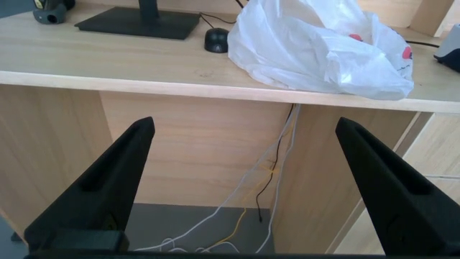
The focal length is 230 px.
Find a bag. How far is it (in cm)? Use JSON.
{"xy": [324, 43], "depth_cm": 23.4}
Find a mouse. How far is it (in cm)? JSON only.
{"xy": [215, 39], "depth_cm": 41.5}
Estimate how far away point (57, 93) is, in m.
0.617
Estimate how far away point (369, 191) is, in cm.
10.0
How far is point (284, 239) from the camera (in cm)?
91.2
